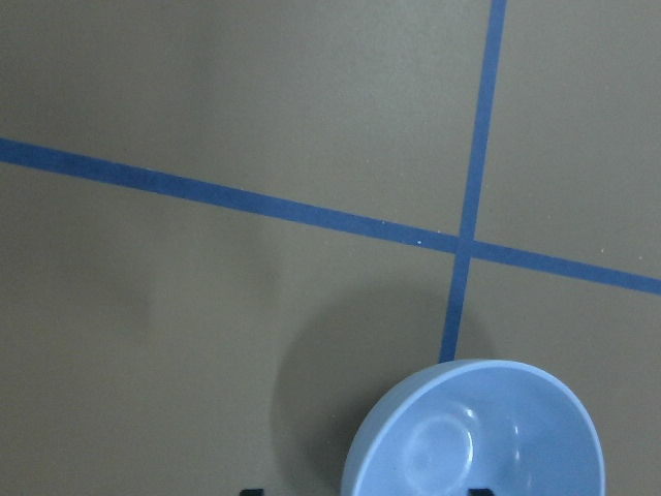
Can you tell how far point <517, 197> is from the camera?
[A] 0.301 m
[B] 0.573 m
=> A
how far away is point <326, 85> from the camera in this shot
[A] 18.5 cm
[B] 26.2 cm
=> B
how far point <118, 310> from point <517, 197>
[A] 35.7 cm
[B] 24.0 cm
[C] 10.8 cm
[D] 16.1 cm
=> B
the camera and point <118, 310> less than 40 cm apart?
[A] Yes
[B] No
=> A
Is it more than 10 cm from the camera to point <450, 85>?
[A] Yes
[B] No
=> A
